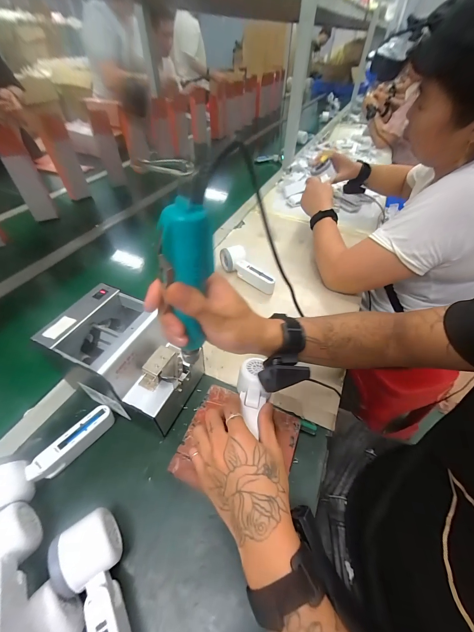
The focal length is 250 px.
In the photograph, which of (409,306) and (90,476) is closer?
(90,476)

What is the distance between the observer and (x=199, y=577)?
286mm

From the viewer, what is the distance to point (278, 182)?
101.5 centimetres

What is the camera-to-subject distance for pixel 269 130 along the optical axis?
6.032 feet

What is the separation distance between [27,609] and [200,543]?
165mm

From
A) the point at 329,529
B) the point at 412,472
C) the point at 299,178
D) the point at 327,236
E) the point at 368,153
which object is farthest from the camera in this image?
the point at 368,153

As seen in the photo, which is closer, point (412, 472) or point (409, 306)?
point (412, 472)

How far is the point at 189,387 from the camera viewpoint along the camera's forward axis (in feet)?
1.413

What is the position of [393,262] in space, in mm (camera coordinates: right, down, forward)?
(308, -106, 502)

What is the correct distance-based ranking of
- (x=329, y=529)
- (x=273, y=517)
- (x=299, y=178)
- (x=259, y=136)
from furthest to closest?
(x=259, y=136)
(x=299, y=178)
(x=329, y=529)
(x=273, y=517)

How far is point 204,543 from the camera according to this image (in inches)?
12.05

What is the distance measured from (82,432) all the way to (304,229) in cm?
73.7

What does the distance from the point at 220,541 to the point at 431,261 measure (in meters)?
0.550

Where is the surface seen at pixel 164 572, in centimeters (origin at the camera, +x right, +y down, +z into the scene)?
(-8.1, 28.9, 28.6)

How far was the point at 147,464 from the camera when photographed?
35.4 cm

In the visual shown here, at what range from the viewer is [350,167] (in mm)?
735

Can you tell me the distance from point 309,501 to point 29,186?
1025mm

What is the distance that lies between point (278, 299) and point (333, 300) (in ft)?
0.424

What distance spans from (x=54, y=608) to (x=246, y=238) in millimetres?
755

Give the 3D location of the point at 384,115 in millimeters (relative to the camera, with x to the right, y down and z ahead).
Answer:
(882, -1195, 1515)

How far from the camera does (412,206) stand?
458 mm

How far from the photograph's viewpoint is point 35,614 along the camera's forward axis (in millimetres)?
232

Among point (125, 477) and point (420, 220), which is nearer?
point (125, 477)
